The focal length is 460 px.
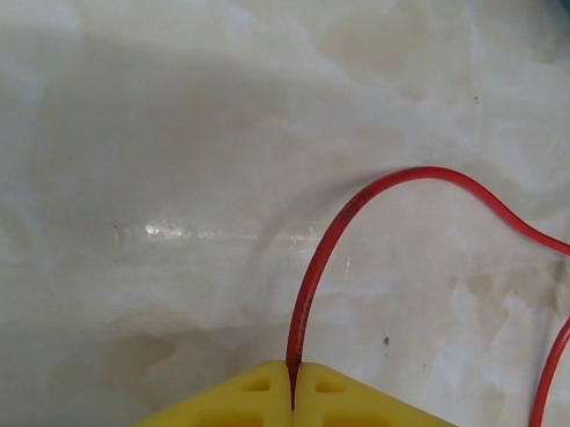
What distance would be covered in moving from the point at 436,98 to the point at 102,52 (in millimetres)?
85

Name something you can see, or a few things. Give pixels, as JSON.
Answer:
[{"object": "red cable", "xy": [419, 171]}]

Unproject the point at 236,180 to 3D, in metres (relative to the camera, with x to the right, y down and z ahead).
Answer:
(-0.011, -0.007, 0.102)

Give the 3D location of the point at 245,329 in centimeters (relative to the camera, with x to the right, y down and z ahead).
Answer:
(-0.9, 2.7, 10.4)

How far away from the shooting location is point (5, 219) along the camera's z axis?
0.083 m

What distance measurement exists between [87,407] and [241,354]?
33mm

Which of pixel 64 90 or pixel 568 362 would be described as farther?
pixel 568 362

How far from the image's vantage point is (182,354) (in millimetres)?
98

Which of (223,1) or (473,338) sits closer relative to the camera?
(223,1)

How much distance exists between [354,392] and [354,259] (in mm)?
43

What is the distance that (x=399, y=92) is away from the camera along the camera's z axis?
12.0 centimetres

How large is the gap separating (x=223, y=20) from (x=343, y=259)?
2.45 inches

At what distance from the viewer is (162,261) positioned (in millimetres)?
95

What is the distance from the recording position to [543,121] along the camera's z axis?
0.144 meters

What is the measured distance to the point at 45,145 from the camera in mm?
86

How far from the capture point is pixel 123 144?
9.2 centimetres

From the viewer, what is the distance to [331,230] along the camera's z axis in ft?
0.364
